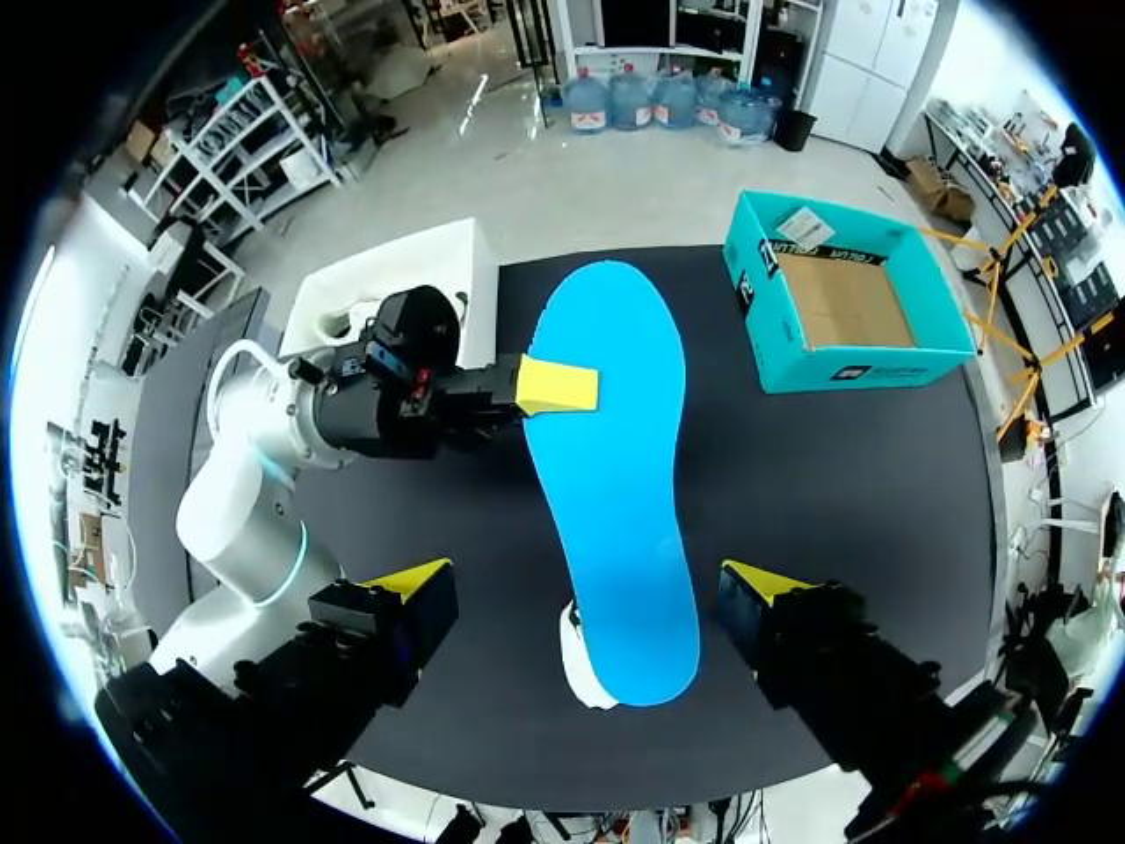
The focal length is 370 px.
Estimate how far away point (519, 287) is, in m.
0.601
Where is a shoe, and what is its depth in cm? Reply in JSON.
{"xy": [575, 658], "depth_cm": 40.4}
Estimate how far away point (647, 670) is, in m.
0.162
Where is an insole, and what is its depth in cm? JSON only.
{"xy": [616, 493], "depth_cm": 17.8}
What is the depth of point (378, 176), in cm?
195.2
